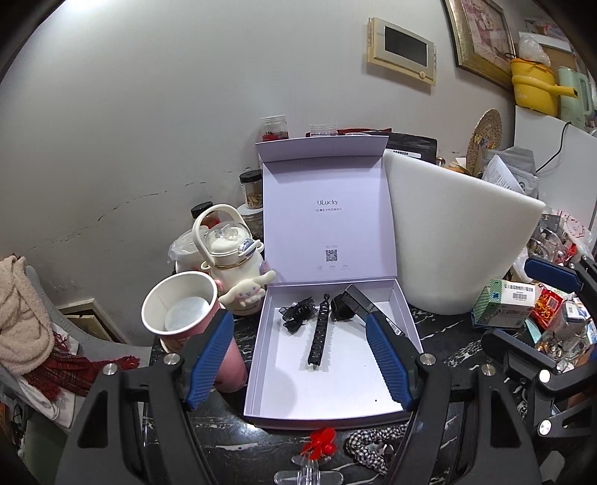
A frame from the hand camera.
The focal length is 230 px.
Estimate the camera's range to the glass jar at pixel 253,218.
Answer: approx. 51.0 centimetres
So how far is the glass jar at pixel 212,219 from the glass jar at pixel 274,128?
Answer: approx. 25.7 centimetres
